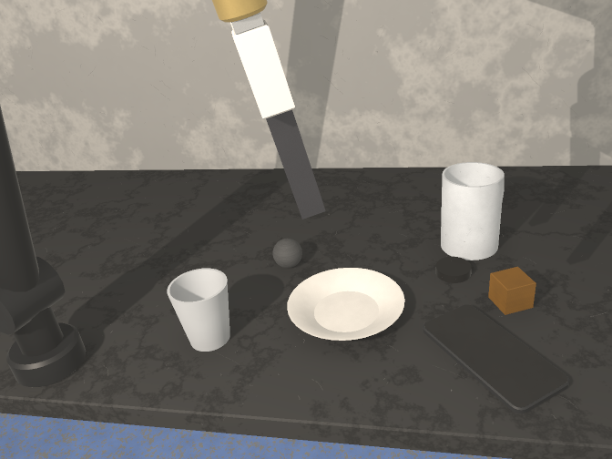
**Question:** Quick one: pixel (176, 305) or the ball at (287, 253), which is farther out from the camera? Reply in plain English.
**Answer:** From the camera's viewpoint, the farther of the ball at (287, 253) and pixel (176, 305) is the ball at (287, 253).

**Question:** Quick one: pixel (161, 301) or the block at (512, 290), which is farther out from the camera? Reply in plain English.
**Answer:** From the camera's viewpoint, the farther of the block at (512, 290) and pixel (161, 301) is pixel (161, 301).

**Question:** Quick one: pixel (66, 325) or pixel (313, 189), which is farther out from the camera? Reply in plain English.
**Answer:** From the camera's viewpoint, the farther of pixel (313, 189) and pixel (66, 325) is pixel (66, 325).

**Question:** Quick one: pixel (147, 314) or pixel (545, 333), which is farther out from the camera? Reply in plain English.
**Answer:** From the camera's viewpoint, the farther of pixel (545, 333) and pixel (147, 314) is pixel (147, 314).

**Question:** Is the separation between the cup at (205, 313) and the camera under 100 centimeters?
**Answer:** Yes

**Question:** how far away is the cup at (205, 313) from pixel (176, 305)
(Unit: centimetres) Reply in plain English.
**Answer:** The distance separating pixel (176, 305) and the cup at (205, 313) is roughly 3.4 centimeters.

